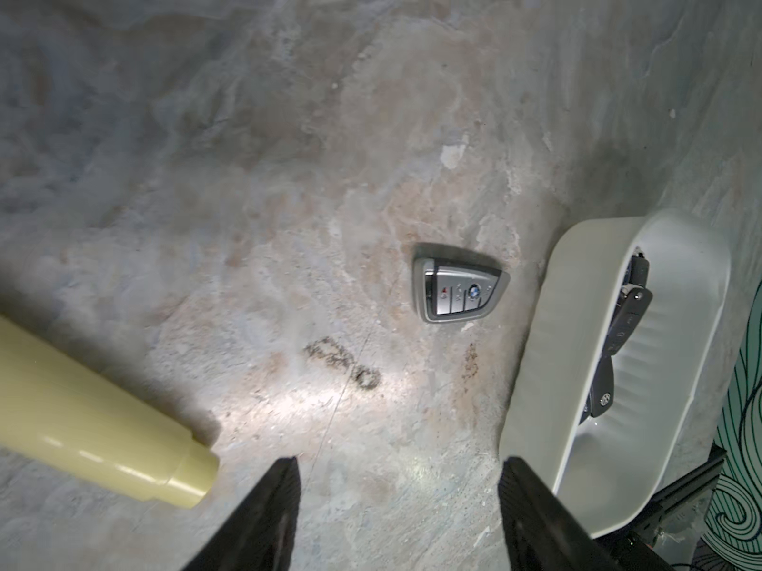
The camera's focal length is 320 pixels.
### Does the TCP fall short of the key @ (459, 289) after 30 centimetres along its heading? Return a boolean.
false

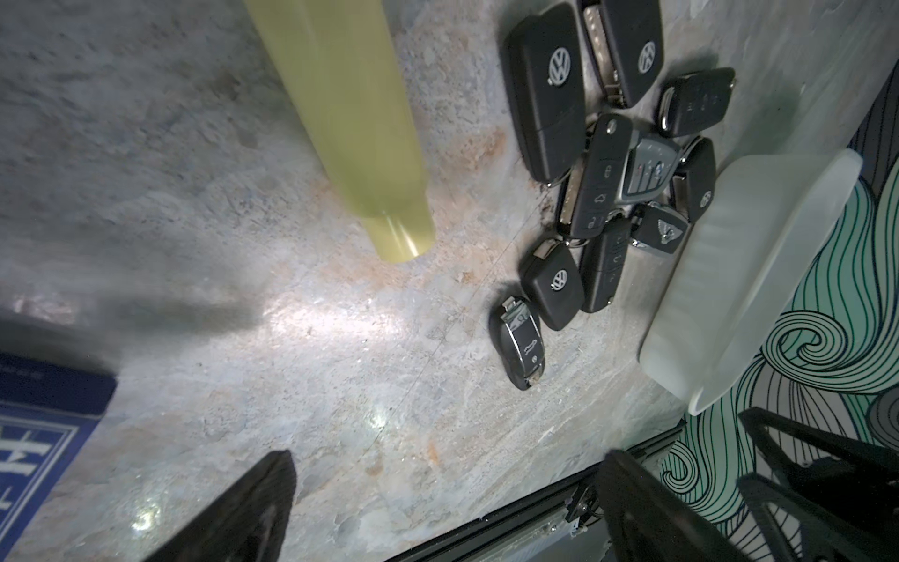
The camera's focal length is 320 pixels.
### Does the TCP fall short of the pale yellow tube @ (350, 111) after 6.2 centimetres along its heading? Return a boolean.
false

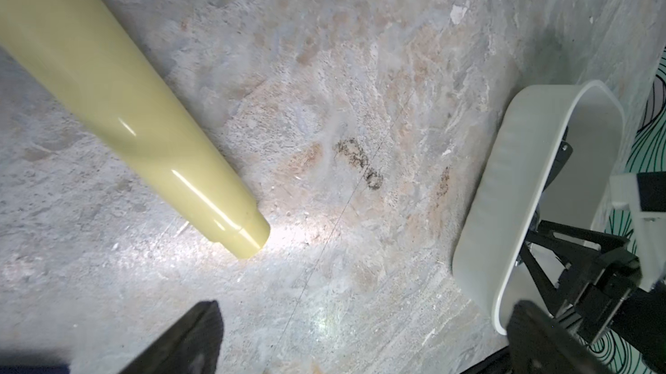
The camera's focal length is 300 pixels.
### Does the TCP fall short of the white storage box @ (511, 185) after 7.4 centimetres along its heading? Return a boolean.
true

